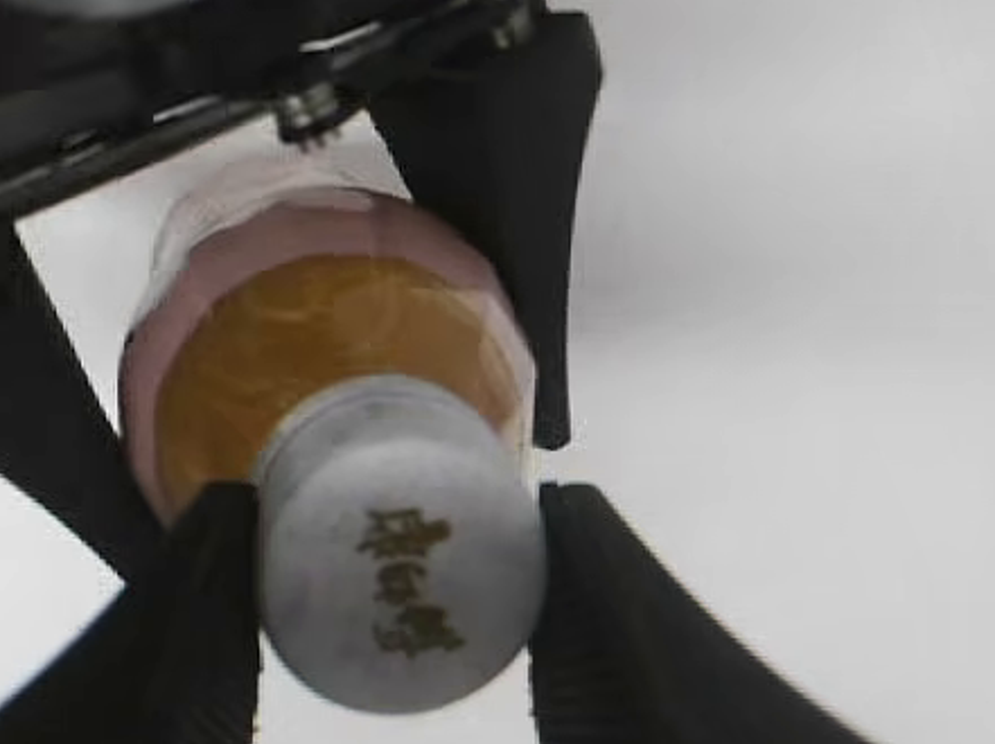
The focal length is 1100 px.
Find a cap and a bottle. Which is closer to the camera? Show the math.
Cap: at (402, 542), depth ≈ 10.2 cm
Bottle: at (328, 355), depth ≈ 14.2 cm
Comparison: 10.2 < 14.2
Answer: cap
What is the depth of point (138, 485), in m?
0.15
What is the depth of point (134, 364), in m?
0.15
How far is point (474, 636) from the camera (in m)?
0.10
